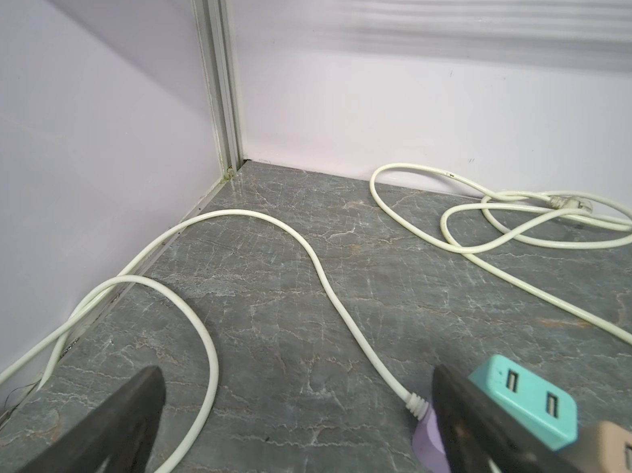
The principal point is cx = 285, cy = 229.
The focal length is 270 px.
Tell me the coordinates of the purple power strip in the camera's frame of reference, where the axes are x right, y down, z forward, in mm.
(87, 128, 173)
